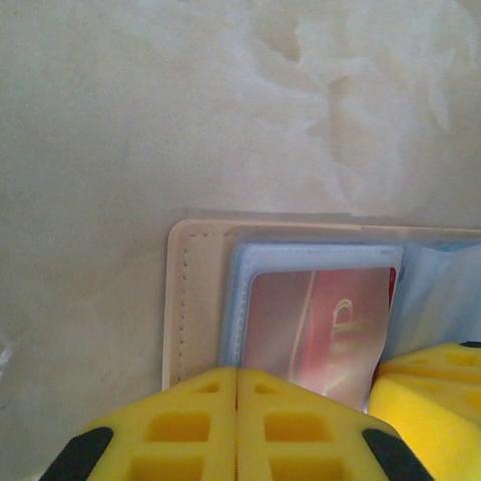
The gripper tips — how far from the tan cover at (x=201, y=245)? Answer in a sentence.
Right now, the tan cover at (x=201, y=245) is 3.5 centimeters from the gripper tips.
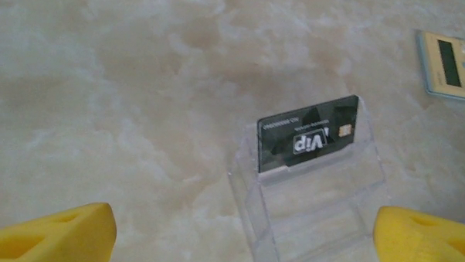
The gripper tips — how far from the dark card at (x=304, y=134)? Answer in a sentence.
Right now, the dark card at (x=304, y=134) is 13.5 centimeters from the gripper tips.
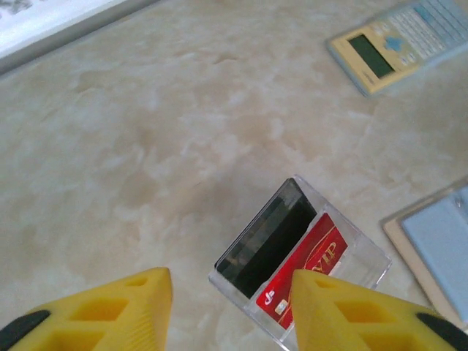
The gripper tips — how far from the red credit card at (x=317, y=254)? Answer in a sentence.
Right now, the red credit card at (x=317, y=254) is 14.7 centimeters from the gripper tips.
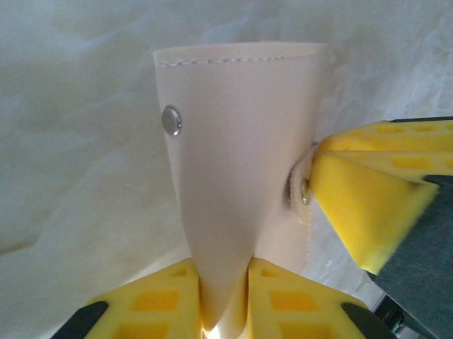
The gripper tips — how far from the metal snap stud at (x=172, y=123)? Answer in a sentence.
Right now, the metal snap stud at (x=172, y=123) is 5.3 centimeters from the gripper tips.
